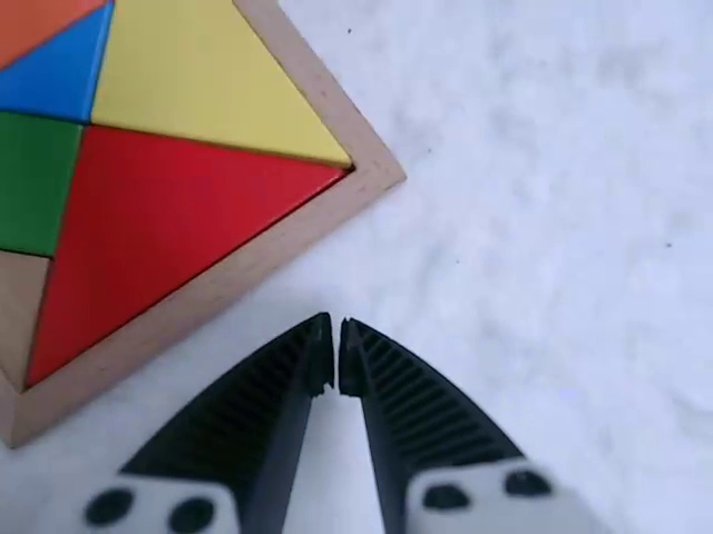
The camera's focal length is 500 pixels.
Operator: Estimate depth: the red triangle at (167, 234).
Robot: The red triangle at (167, 234) sits about 12.7 cm away.
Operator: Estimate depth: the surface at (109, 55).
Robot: The surface at (109, 55) sits about 12.8 cm away.
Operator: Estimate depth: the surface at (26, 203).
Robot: The surface at (26, 203) sits about 12.5 cm away.
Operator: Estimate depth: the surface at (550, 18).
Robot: The surface at (550, 18) sits about 14.2 cm away.
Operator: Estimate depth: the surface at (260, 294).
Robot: The surface at (260, 294) sits about 13.5 cm away.
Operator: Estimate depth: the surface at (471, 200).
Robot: The surface at (471, 200) sits about 13.8 cm away.
